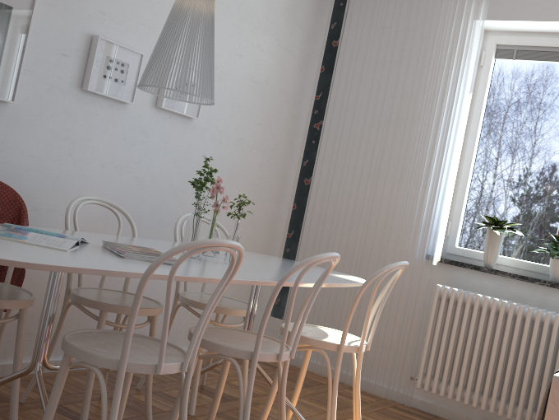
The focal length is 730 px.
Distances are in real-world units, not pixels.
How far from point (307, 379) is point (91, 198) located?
203cm

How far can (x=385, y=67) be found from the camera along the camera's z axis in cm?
480

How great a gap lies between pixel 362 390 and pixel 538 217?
155 cm

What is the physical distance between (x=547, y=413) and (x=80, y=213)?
2.36m

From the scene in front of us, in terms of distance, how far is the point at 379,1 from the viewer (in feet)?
16.0

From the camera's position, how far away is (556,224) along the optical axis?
441cm

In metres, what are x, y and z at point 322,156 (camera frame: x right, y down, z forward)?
(0.30, -0.37, 5.02)

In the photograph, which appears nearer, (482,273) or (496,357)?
(496,357)

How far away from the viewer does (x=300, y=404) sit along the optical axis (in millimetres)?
4043

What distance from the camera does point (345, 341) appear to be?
3.14 m

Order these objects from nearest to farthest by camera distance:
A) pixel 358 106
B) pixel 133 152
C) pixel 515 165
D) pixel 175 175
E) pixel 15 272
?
1. pixel 15 272
2. pixel 133 152
3. pixel 175 175
4. pixel 515 165
5. pixel 358 106

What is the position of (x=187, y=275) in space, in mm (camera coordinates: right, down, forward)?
(-294, 207, 2327)

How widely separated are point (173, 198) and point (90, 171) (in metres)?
0.64

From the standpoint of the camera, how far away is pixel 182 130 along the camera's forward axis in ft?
13.7

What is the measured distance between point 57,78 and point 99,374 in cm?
178

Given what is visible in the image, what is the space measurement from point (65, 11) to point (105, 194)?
942mm

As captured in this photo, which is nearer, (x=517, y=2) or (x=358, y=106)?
(x=517, y=2)

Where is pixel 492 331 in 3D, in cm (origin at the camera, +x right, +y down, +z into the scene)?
(120, 68, 412)

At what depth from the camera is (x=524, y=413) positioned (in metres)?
3.98

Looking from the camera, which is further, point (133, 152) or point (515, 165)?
point (515, 165)

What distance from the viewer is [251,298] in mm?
3375

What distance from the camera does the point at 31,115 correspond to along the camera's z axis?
3.37 metres

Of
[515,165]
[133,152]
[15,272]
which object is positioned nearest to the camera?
[15,272]
